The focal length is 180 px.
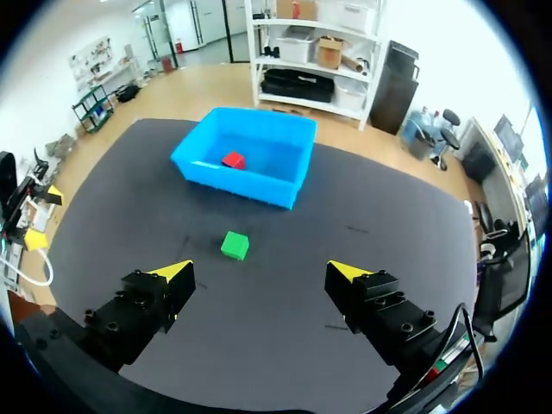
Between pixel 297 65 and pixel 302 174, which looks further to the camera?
pixel 297 65

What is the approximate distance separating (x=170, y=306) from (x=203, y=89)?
8.877 feet

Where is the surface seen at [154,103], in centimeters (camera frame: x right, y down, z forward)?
(-166.5, -146.7, 205.8)

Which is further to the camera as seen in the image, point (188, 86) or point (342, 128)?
point (188, 86)

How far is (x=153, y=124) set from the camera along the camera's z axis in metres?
0.471

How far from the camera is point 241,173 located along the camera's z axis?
25.9 cm

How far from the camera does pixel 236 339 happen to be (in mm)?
198

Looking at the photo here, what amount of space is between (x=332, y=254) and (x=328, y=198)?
0.100 meters

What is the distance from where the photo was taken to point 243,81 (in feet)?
6.956

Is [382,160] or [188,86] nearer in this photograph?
[382,160]

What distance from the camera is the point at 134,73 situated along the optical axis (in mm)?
2357

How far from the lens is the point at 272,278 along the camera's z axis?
24.6 cm

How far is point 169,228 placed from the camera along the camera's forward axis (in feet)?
0.946

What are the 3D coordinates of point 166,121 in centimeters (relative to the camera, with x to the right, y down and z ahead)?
(-31.3, -25.3, 47.4)

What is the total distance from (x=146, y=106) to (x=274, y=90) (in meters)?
1.995

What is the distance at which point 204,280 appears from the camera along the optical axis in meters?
0.244

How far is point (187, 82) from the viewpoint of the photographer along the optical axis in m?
2.324

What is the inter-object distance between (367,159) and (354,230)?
0.605ft

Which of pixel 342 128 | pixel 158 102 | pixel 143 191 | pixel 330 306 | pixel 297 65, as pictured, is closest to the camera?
pixel 330 306

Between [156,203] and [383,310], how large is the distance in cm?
37.6

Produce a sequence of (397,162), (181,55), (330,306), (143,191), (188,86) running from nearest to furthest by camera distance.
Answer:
(330,306) < (143,191) < (397,162) < (188,86) < (181,55)

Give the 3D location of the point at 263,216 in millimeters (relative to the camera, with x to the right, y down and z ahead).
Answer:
(-5, 24, 300)

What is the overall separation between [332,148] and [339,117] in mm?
1573
